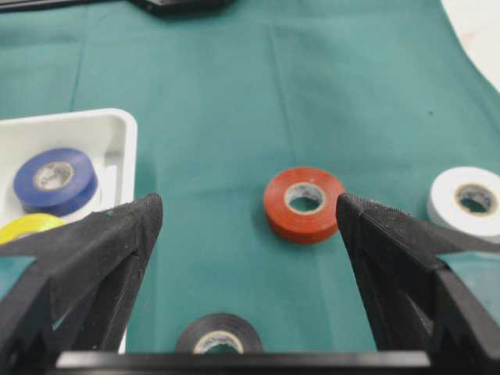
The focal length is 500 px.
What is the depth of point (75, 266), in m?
0.10
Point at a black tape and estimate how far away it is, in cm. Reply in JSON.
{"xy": [200, 335], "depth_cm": 37.5}
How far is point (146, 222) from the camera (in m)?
0.14
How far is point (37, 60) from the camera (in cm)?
62.8
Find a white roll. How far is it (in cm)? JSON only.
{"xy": [464, 197], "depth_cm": 46.0}
